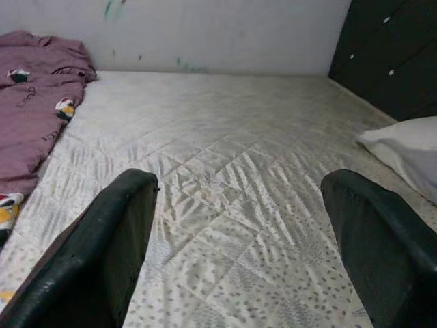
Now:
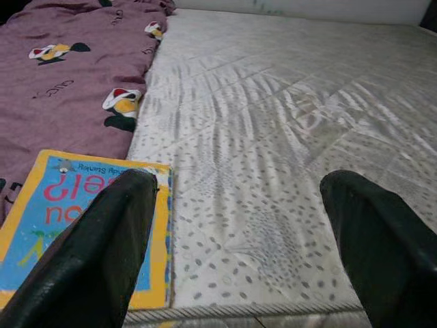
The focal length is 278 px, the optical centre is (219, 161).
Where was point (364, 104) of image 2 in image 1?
[245, 180]
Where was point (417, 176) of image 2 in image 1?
[260, 265]
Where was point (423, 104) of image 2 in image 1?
[298, 175]
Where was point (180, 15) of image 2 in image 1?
[102, 80]
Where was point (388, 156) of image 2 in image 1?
[243, 244]
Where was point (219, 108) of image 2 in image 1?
hidden
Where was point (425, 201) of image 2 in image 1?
[257, 295]
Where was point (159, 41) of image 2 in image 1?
[69, 118]
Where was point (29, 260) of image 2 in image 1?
out of view
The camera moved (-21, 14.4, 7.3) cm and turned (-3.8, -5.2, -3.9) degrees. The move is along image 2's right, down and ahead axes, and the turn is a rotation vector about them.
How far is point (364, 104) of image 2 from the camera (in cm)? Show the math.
Match in image 1: (245, 180)
Lens distortion: small
Without the rotation = (245, 180) rotated by (3.8, 5.2, 3.9) degrees = (270, 164)
Shift in x = 270 - 364 = -94 px
Pixels from centre = 270 - 219 = 51 px
Depth = (focal length × move right - pixels from centre × move ahead) / shift = (278 × (-21) - 51 × 7.3) / (-94) = (-5838 - 372.3) / (-94) = -6210.3 / (-94) = 66.1 cm
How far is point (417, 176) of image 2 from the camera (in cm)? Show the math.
Match in image 1: (260, 265)
Lens distortion: small
Without the rotation = (260, 265) rotated by (3.8, 5.2, 3.9) degrees = (278, 249)
Shift in x = 278 - 417 = -139 px
Pixels from centre = 278 - 219 = 59 px
Depth = (focal length × move right - pixels from centre × move ahead) / shift = (278 × (-21) - 59 × 7.3) / (-139) = (-5838 - 430.7) / (-139) = -6268.7 / (-139) = 45.1 cm
